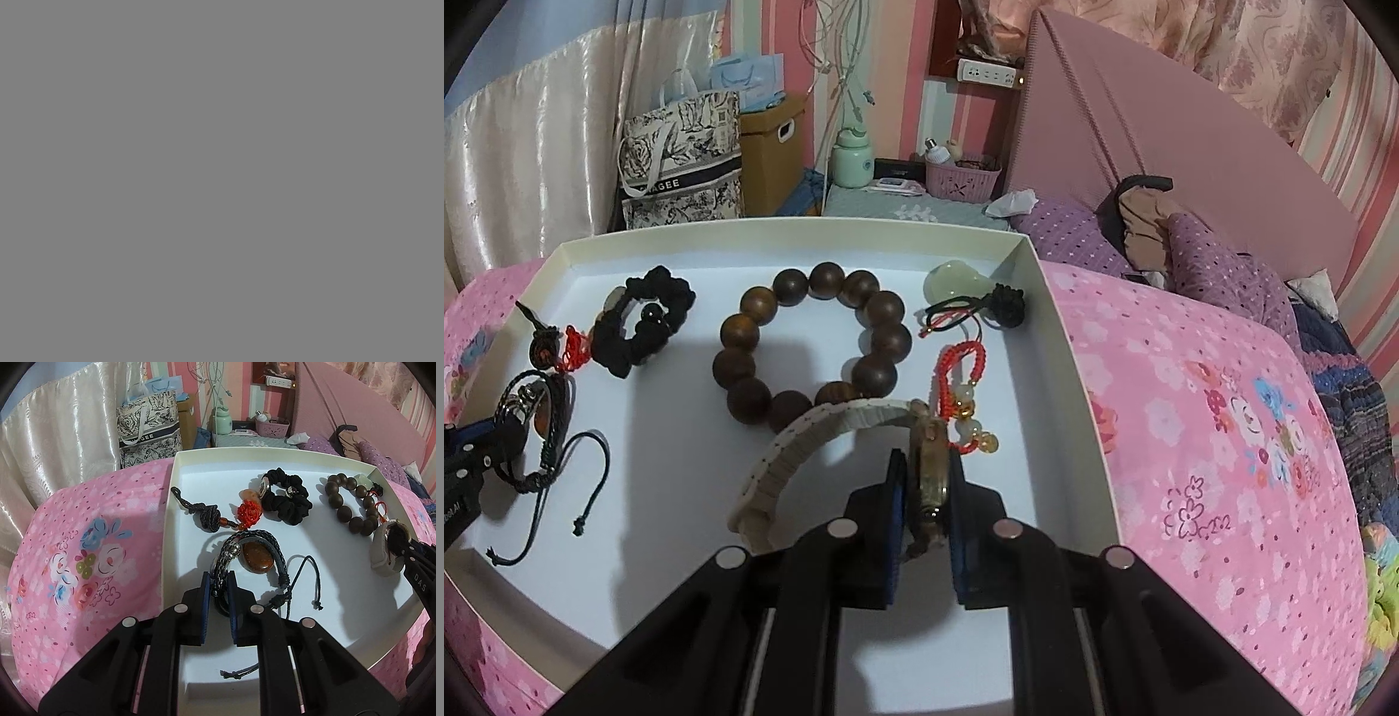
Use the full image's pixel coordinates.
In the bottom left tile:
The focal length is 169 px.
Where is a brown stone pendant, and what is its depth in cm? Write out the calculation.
Position in the image: (257, 558)
Edge pixels: (247, 543), (267, 571)
Size in pixels = √((267 − 247)² + (571 − 543)²) = 34 px
Physical size ≈ 2.8 cm
Distance from the camera = focal length × physical size ÷ size in pixels = 169 × 2.8 ÷ 34 = 13.9 cm
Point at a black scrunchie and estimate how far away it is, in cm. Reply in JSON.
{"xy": [289, 500], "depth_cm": 14.7}
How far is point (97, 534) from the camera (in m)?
0.142
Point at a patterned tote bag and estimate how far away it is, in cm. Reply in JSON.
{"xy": [149, 433], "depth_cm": 48.2}
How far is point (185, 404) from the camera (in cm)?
54.7
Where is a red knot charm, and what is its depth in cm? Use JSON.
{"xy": [250, 513], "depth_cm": 15.0}
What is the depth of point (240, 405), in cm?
75.6
